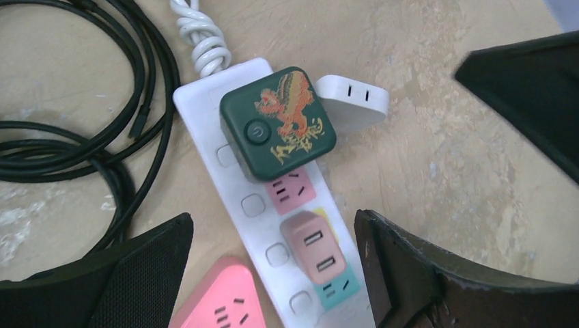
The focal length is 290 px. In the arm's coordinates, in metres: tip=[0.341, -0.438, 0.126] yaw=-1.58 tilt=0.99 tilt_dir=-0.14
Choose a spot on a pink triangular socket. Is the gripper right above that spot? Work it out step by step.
Pink triangular socket: at (222, 303)
Going straight down, the gripper lands at: (262, 211)
Gap right in the picture ≈ -0.026 m
Gap up in the picture ≈ -0.064 m
Picture right, in the arm's axes = (cos(yaw), sin(yaw)) = (cos(-1.58), sin(-1.58)) = (-0.009, -1.000)
Picture up, in the arm's axes = (-sin(yaw), cos(yaw)) = (1.000, -0.009)
Move = gap right × picture right + gap up × picture up = -0.026 × (-0.009, -1.000) + (-0.064) × (1.000, -0.009) = (-0.064, 0.027) m
Target = tip + move = (0.341, -0.438) + (-0.064, 0.027) = (0.277, -0.411) m
Distance to move = √((-0.064)² + 0.027²) = 0.069 m
Lined up (within 0.02 m)? 0.069 ≥ 0.02, so no
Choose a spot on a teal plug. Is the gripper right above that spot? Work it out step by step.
Teal plug: at (334, 292)
Going straight down, the gripper lands at: (262, 211)
Gap right in the picture ≈ 0.060 m
Gap up in the picture ≈ -0.061 m
Picture right, in the arm's axes = (cos(yaw), sin(yaw)) = (cos(-1.58), sin(-1.58)) = (-0.009, -1.000)
Picture up, in the arm's axes = (-sin(yaw), cos(yaw)) = (1.000, -0.009)
Move = gap right × picture right + gap up × picture up = 0.060 × (-0.009, -1.000) + (-0.061) × (1.000, -0.009) = (-0.062, -0.059) m
Target = tip + move = (0.341, -0.438) + (-0.062, -0.059) = (0.279, -0.497) m
Distance to move = √((-0.062)² + (-0.059)²) = 0.086 m
Lined up (within 0.02 m)? 0.086 ≥ 0.02, so no
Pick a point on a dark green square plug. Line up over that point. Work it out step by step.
Dark green square plug: at (276, 126)
Going straight down, the gripper lands at: (262, 211)
Gap right in the picture ≈ 0.001 m
Gap up in the picture ≈ 0.049 m
Picture right, in the arm's axes = (cos(yaw), sin(yaw)) = (cos(-1.58), sin(-1.58)) = (-0.009, -1.000)
Picture up, in the arm's axes = (-sin(yaw), cos(yaw)) = (1.000, -0.009)
Move = gap right × picture right + gap up × picture up = 0.001 × (-0.009, -1.000) + 0.049 × (1.000, -0.009) = (0.049, -0.001) m
Target = tip + move = (0.341, -0.438) + (0.049, -0.001) = (0.390, -0.439) m
Distance to move = √(0.049² + (-0.001)²) = 0.049 m
Lined up to begin with (within 0.02 m)? 0.049 ≥ 0.02, so no
